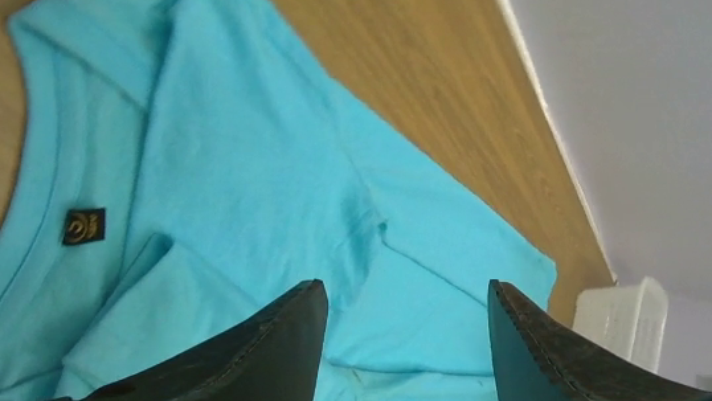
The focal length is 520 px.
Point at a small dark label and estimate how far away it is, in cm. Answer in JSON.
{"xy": [84, 222], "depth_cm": 22.9}
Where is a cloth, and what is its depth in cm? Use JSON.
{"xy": [245, 180], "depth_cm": 29.5}
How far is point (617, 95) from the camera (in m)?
0.60
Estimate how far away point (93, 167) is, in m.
0.23
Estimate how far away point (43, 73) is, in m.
0.21
